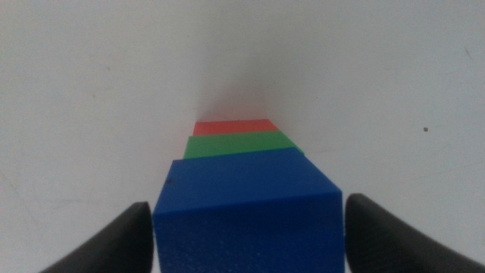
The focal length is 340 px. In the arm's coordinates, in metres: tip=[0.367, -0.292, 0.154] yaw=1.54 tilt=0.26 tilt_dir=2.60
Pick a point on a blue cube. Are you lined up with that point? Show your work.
Blue cube: pixel (248, 211)
Where the gripper would land: (256, 220)
Offset right in the image: about -0.005 m
Offset up in the image: about 0.010 m
Image right, in the arm's axes = (cos(yaw), sin(yaw)) = (cos(1.54), sin(1.54)) = (0.031, 1.000)
Image up, in the arm's axes = (-sin(yaw), cos(yaw)) = (-1.000, 0.031)
Move = offset right * image right + offset up * image up = -0.005 * (0.031, 1.000) + 0.010 * (-1.000, 0.031) = (-0.010, -0.005) m
Goal = tip + move = (0.367, -0.292) + (-0.010, -0.005) = (0.357, -0.297) m
Length of the move = sqrt((-0.010)^2 + (-0.005)^2) = 0.011 m
Lined up (within 0.02 m)? 0.011 < 0.02, so yes
